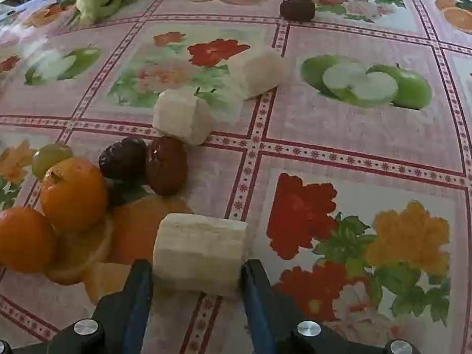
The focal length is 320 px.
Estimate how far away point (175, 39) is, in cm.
22.2
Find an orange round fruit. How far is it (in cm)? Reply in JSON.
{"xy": [74, 189], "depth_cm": 13.9}
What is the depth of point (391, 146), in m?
0.140
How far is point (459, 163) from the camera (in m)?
0.123
